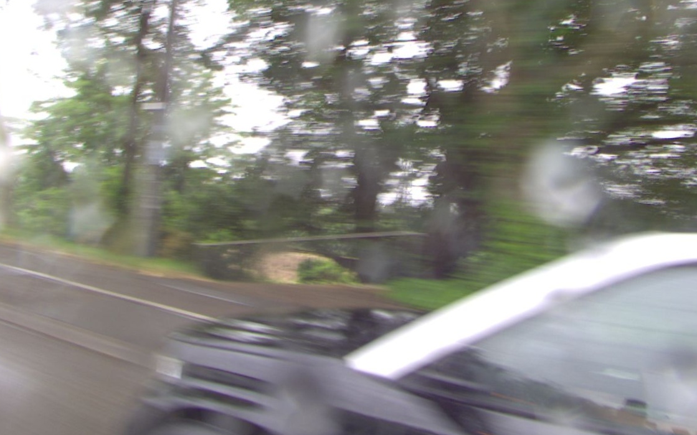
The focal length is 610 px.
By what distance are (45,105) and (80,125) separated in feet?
8.76

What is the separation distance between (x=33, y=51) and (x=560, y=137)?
12.9 meters

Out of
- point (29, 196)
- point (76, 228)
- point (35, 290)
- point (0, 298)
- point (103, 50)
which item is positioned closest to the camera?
point (0, 298)

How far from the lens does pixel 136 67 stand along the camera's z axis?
851 inches

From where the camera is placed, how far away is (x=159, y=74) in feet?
37.4

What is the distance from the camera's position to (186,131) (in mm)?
36323

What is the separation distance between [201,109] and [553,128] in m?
29.5

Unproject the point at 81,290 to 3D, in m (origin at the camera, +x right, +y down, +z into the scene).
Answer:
(-3.75, 0.99, 8.59)

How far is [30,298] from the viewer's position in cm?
786

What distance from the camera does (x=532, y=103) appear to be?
8.35m

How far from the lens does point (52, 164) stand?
3667 cm

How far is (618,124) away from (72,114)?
101 feet

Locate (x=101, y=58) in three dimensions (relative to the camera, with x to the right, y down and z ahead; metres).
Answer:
(-8.84, -5.51, 22.00)

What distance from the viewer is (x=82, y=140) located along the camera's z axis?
35.5 m

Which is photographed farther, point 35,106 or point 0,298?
point 35,106

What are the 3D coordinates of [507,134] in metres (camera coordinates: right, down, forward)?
(2.22, -1.11, 8.61)

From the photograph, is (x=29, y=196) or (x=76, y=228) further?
(x=29, y=196)

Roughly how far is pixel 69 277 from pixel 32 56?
26.8ft

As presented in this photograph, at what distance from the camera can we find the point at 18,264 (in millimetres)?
10294

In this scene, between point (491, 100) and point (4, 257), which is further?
point (4, 257)

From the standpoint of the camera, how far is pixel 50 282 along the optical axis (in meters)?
8.95

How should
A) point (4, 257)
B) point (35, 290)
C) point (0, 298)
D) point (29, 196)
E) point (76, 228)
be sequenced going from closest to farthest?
point (0, 298) → point (35, 290) → point (4, 257) → point (76, 228) → point (29, 196)

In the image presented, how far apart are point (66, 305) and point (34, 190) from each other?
3305cm
